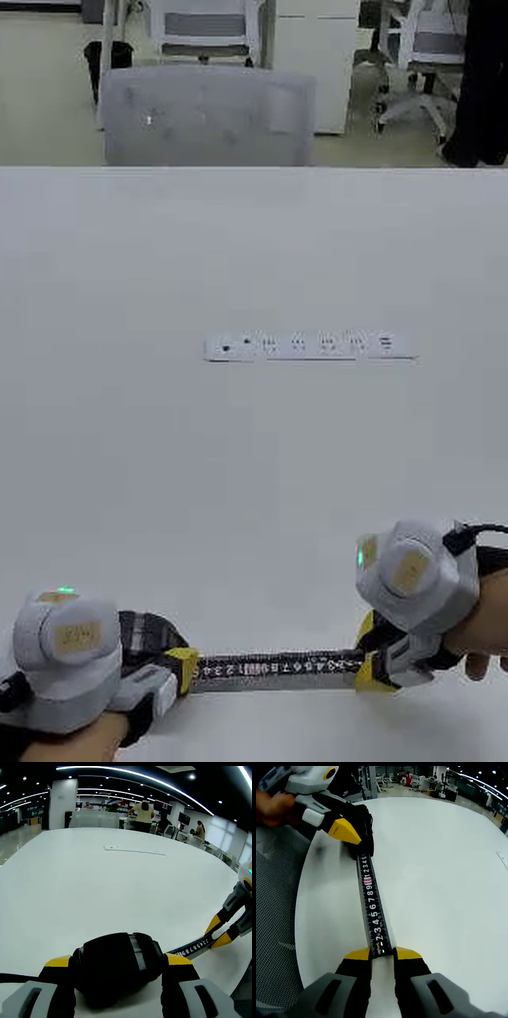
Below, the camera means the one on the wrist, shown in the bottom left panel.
Q: Less than 60 cm between the lens and the surface at 208,854? (yes/no)
A: no
Q: Find the depth of the rounded black tape measure case at 116,966. No need to be exact. Reply in plain English.
A: Relative to the camera, the rounded black tape measure case at 116,966 sits at a depth of 7 cm.
Q: Depth reading at the surface at 70,831? No need to be exact. Reply in plain English.
A: The surface at 70,831 is at a depth of 67 cm.
Q: How far away does the surface at 68,947 sit from the point where this was shot? No need to be exact. Reply in plain English.
A: As far as I can tell, the surface at 68,947 is 14 cm from the camera.
Q: distance from camera to the surface at 147,912? No need to be exact. Reply in plain English.
A: The depth at the surface at 147,912 is 23 cm.
Q: Compared with the surface at 211,851, is the surface at 128,800 closer to the camera? (yes/no)
A: no
Q: I want to know how far the surface at 174,963 is from the camera. No need to be exact. Reply in plain English.
A: The camera's distance to the surface at 174,963 comes out to 8 cm.
